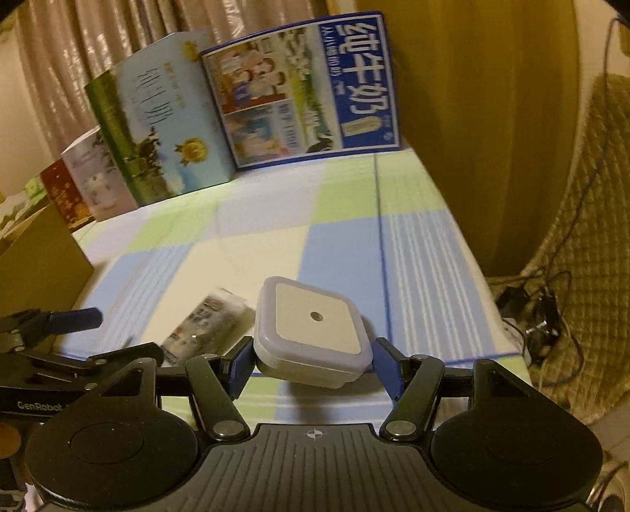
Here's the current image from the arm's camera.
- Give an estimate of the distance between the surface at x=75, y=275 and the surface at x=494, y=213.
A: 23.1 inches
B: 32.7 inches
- B: 32.7 inches
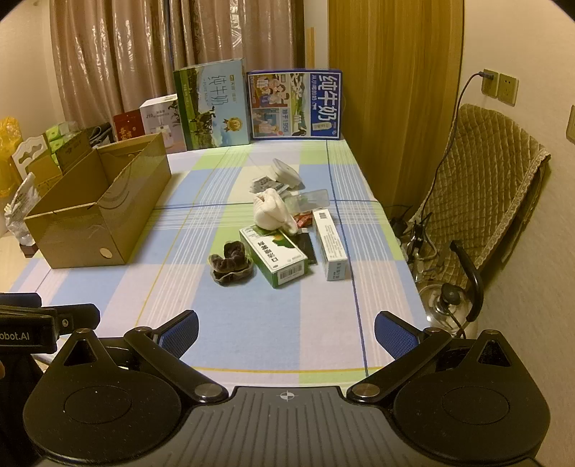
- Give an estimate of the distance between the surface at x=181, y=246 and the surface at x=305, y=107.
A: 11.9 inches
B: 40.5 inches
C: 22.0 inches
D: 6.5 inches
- C: 22.0 inches
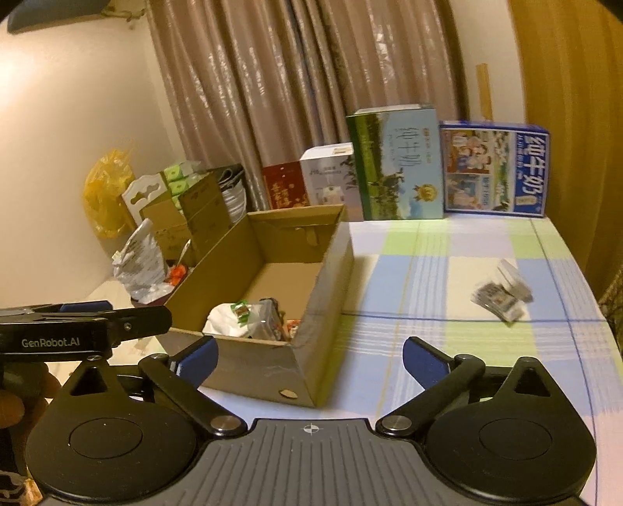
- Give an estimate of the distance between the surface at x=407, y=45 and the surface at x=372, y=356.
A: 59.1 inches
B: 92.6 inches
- A: 59.1 inches
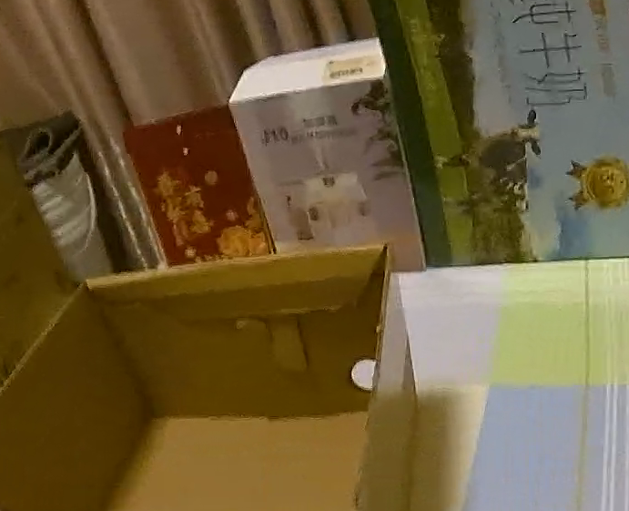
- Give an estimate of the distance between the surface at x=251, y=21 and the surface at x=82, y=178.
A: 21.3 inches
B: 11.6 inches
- A: 21.3 inches
